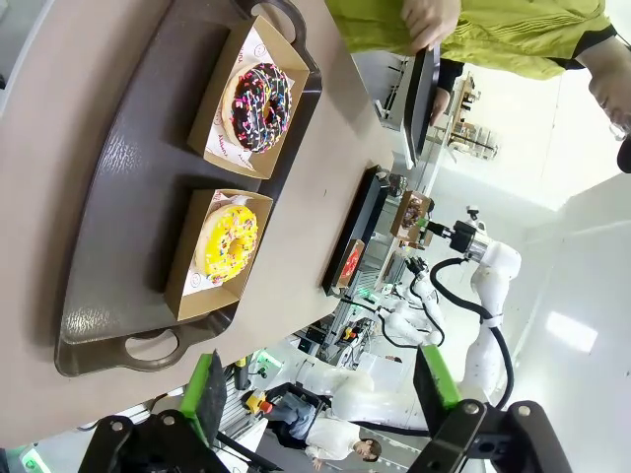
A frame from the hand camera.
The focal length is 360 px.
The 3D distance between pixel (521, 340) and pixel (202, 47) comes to 4.60m.
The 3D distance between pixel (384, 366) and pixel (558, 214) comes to 3.26m.
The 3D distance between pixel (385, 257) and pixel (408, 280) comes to 0.57m.
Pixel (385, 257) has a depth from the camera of 2.73m.
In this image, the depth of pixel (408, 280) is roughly 3.16m.
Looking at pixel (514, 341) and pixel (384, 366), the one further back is pixel (514, 341).
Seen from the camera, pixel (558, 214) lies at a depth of 4.04m.
